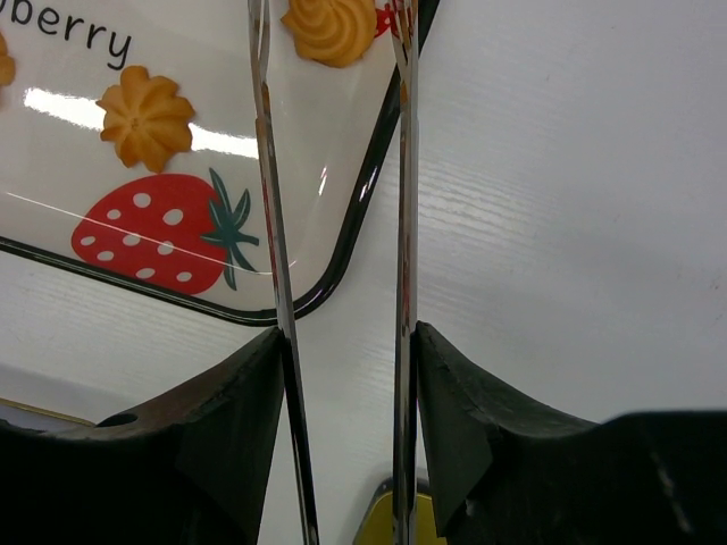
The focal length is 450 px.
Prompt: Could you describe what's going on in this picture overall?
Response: A gripper with two long, shiny metal fingers is seen above a pale, lightly grained surface. At the upper left is a white, black-rimmed tray with a red strawberry design and a few golden, swirled cookies on it. Part of a yellow object with a dark edge peeks in at the bottom.

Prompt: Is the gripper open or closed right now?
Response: It is open.

Prompt: is the small round orange-yellow cookies at 329,26 closer than 30 cm to the camera
Response: yep

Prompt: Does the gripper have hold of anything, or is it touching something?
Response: The gripper doesn't appear to be holding anything.

